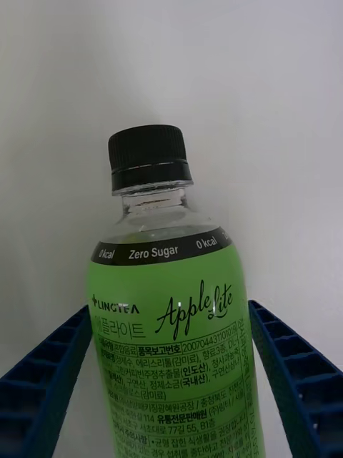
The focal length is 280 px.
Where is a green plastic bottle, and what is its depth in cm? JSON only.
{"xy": [168, 305], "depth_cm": 8.5}
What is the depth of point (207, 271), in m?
0.089
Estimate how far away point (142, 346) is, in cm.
8.7
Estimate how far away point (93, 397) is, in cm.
14.5
